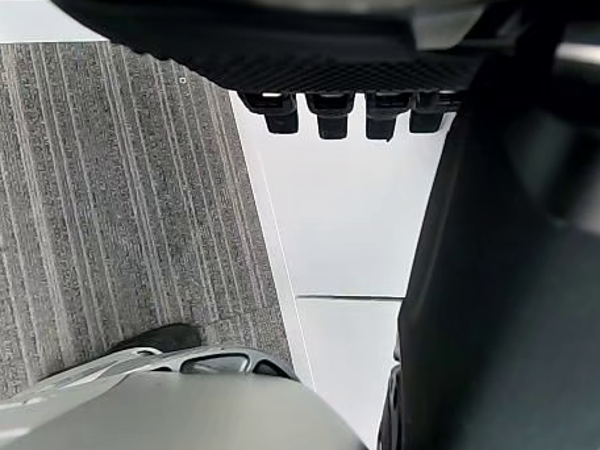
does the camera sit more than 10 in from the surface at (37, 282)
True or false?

true

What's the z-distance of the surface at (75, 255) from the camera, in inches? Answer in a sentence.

The camera sees the surface at (75, 255) at a depth of 22.2 in.

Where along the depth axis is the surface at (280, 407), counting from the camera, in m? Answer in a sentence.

From the lens, the surface at (280, 407) is about 0.135 m away.

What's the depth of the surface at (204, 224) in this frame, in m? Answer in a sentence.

The camera sees the surface at (204, 224) at a depth of 0.619 m.

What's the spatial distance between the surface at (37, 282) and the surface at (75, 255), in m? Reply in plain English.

Straight-line distance, the surface at (37, 282) to the surface at (75, 255): 0.052 m.

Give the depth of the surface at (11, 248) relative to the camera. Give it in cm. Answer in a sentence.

Looking through the camera, the surface at (11, 248) is about 54.5 cm away.

